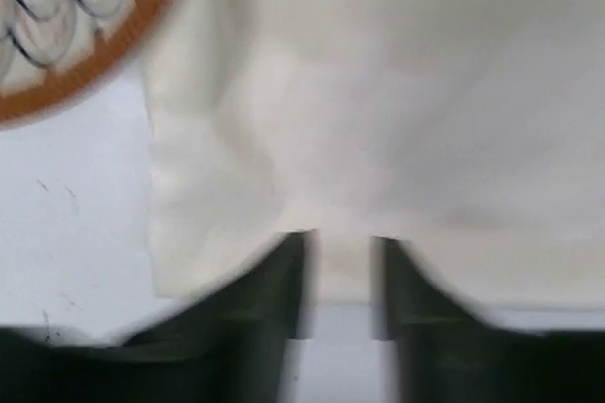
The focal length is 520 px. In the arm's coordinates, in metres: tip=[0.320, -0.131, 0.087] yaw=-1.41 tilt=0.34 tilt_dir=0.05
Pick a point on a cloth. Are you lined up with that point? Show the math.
Cloth: at (508, 72)
Going straight down, the gripper lands at: (341, 139)
Error right in the image: about 0.063 m
Error up in the image: about 0.028 m
Image right, in the arm's axes = (cos(yaw), sin(yaw)) = (cos(-1.41), sin(-1.41)) = (0.160, -0.987)
Image up, in the arm's axes = (-sin(yaw), cos(yaw)) = (0.987, 0.160)
Move = error right * image right + error up * image up = 0.063 * (0.160, -0.987) + 0.028 * (0.987, 0.160) = (0.038, -0.058) m
New position = tip + move = (0.320, -0.131) + (0.038, -0.058) = (0.358, -0.189) m
Distance to move = sqrt(0.038^2 + (-0.058)^2) = 0.069 m
Lined up (within 0.02 m)? 0.069 >= 0.02, so no
